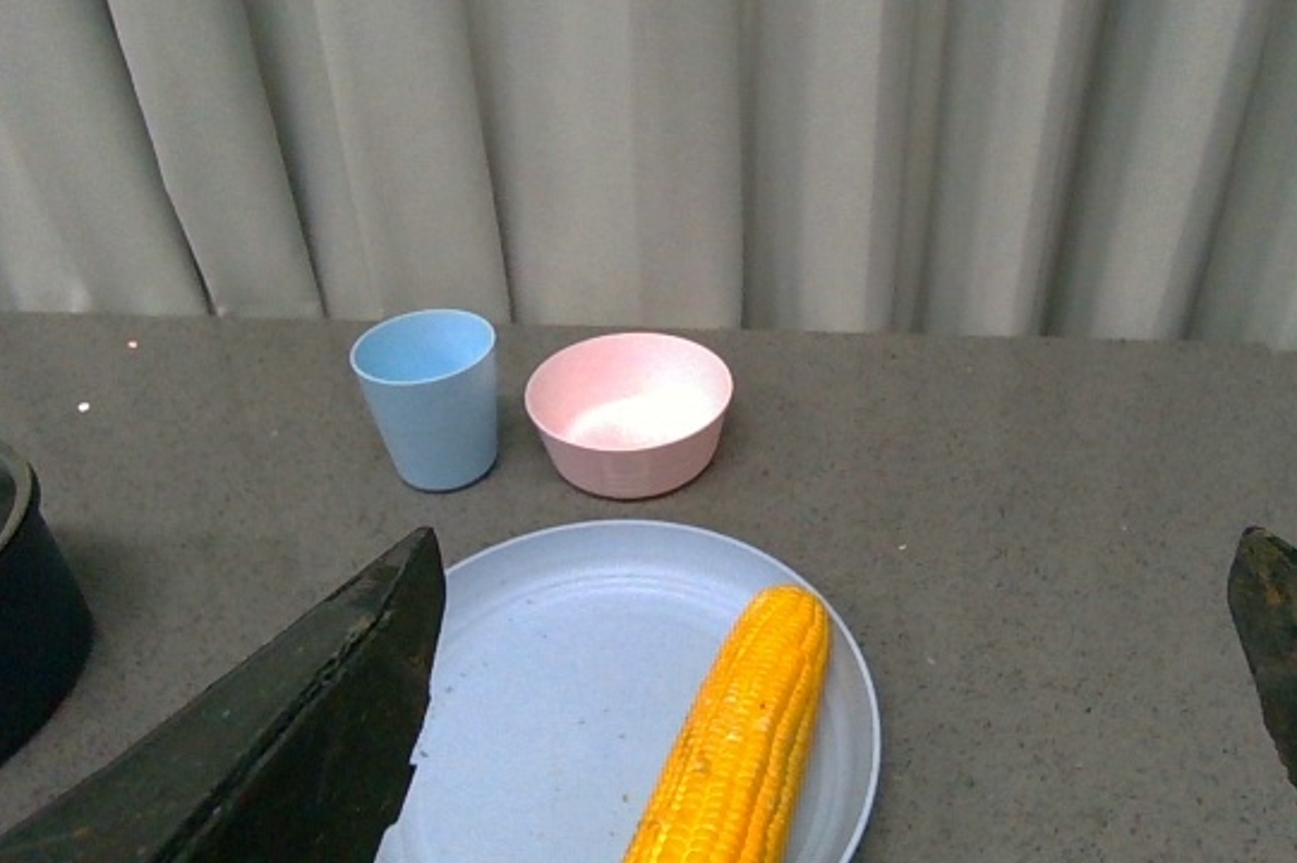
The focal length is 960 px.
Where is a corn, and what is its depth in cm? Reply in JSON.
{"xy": [734, 744], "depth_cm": 34.8}
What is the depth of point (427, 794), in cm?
37.8
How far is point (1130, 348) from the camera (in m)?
0.687
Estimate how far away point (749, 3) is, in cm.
61.4
